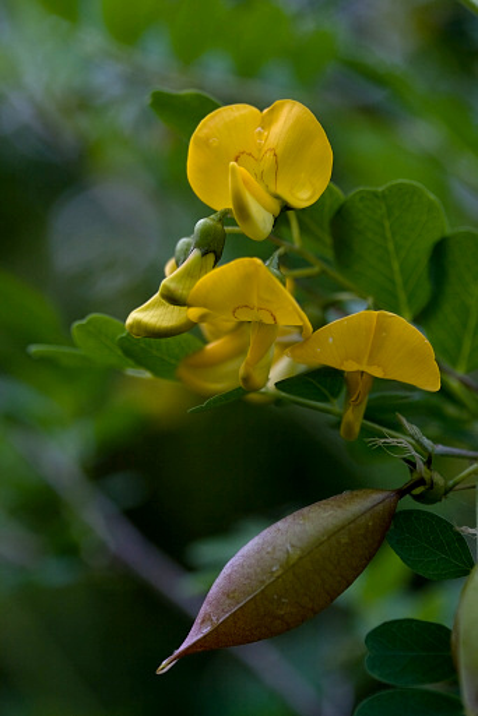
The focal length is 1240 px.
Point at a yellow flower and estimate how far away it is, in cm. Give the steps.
Position in the image: (371, 358)
Edge pixels: (288, 353), (433, 359)
Size in pixels = √((433 - 288)² + (359 - 353)²) = 145 px
Actual size ≈ 2.0 cm
Depth = focal length · actual size / size in pixels = 1240 · 2.0 / 145 = 17.1 cm
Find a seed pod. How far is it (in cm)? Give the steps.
Position in the image: (292, 571)
Edge pixels: (158, 669), (399, 490)
Size in pixels = √((399 - 158)² + (669 - 490)²) = 300 px
Actual size ≈ 4.1 cm
Depth = focal length · actual size / size in pixels = 1240 · 4.1 / 300 = 16.9 cm
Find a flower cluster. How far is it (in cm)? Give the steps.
Position in the image: (257, 292)
Edge pixels: (207, 116), (344, 437)
Size in pixels = √((344 - 207)² + (437 - 116)²) = 349 px
Actual size ≈ 5.0 cm
Depth = focal length · actual size / size in pixels = 1240 · 5.0 / 349 = 17.8 cm
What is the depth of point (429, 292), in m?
0.208
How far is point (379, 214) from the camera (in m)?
0.199
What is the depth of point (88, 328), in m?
0.203
